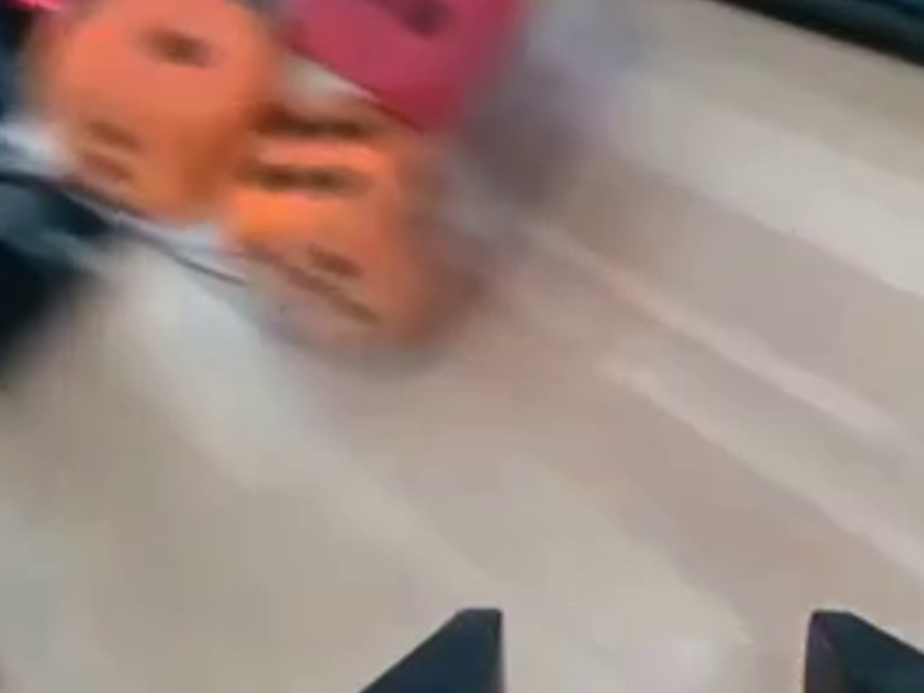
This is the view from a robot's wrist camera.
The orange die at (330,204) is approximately 9cm in width.
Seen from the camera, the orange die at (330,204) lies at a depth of 47cm.
